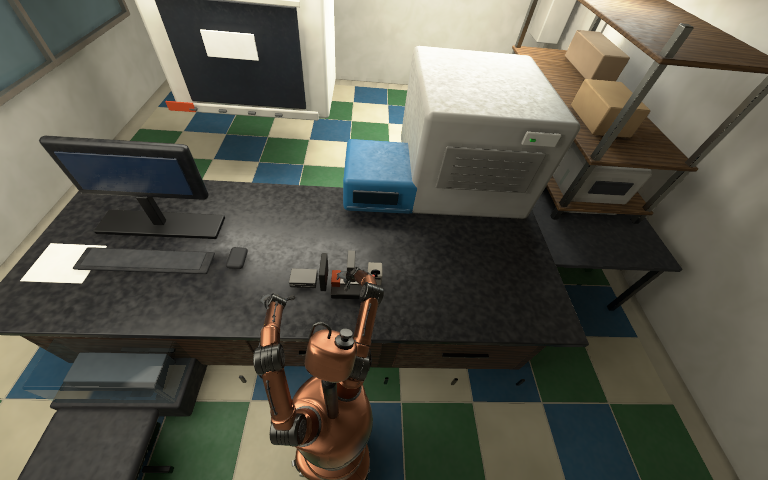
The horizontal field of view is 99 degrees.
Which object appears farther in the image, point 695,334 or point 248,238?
point 695,334

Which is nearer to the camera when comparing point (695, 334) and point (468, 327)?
point (468, 327)

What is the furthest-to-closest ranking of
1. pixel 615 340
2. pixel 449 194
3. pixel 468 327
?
pixel 615 340
pixel 449 194
pixel 468 327

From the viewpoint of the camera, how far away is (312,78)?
3.403 meters

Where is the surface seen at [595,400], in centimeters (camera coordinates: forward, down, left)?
(285.1, 138.2, -182.1)

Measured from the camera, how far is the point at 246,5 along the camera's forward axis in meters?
2.835

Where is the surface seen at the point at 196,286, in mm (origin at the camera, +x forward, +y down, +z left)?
(2254, 317, 1277)

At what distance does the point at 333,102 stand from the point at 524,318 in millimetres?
4807

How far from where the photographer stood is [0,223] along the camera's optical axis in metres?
3.144

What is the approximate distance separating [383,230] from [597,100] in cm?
205.9

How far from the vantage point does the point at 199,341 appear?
2.290 m

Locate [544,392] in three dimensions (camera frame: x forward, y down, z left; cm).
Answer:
(285.7, 131.6, -138.5)

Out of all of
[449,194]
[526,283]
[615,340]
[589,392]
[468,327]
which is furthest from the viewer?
[615,340]

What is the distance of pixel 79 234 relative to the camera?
244.3 centimetres

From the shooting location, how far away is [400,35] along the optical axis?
18.602 feet

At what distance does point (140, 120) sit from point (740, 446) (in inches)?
296.24

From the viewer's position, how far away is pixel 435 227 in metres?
2.803

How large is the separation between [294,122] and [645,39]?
435.9 cm

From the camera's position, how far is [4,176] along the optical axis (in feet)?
10.370

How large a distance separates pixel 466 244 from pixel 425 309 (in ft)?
2.370

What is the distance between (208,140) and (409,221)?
3.524 m

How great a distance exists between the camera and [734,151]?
2687 mm

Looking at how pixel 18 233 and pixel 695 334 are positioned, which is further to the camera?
pixel 18 233
